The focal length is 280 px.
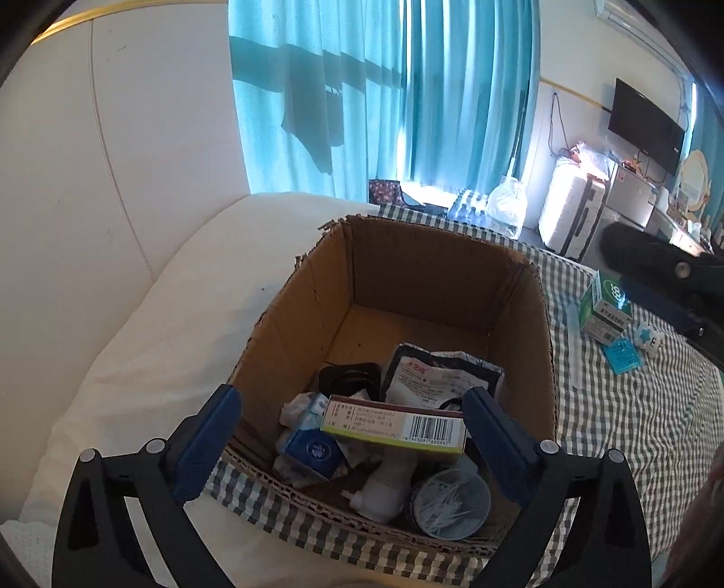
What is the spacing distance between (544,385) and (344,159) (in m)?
1.207

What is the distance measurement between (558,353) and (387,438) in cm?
33.6

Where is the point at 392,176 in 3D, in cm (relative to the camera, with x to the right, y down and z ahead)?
(30.4, -98.7, 187.5)

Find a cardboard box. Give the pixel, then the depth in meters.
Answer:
[435,281], 0.322 meters

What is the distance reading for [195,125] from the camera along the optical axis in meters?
0.411

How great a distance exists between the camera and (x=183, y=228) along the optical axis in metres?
0.495

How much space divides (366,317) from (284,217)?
0.316 m

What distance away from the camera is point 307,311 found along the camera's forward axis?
0.897 ft

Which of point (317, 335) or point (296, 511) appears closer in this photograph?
point (296, 511)

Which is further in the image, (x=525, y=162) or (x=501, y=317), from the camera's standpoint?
(x=525, y=162)

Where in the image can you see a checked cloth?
[634,407]

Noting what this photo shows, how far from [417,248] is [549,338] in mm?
169

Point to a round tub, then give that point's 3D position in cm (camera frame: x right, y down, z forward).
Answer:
[450,502], at (8.2, 15.8, 17.8)

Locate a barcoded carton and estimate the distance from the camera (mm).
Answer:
(394, 425), 179 mm

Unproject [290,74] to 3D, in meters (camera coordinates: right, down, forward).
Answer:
(-0.188, -0.727, 0.615)

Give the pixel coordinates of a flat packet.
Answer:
[623, 355]

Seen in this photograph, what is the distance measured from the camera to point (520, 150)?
1.468 metres

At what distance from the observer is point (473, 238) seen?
266mm

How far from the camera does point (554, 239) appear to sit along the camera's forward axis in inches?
55.52

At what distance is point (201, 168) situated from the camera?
47.8 cm

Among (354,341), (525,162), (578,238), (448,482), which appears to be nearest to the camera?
(448,482)

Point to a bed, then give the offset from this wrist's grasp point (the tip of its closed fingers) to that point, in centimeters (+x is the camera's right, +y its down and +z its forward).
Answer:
(150,317), offset (-36.6, -2.1, 28.1)

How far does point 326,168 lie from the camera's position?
37.53 inches
